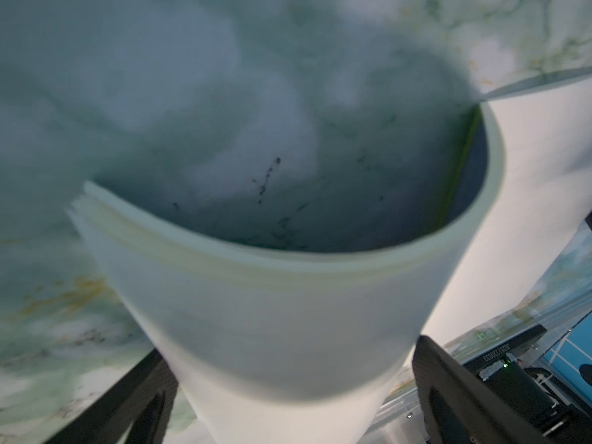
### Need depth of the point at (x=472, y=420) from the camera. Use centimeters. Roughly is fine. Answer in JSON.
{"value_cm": 7}

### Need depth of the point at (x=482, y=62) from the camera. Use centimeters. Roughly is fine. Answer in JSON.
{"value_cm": 7}

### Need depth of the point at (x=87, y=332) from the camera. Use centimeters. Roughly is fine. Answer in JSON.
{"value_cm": 8}

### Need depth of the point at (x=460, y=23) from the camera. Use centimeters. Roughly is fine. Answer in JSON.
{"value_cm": 6}

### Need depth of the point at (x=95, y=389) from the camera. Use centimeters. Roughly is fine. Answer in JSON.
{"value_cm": 9}

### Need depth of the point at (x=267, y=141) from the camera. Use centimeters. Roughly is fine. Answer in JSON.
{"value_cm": 6}

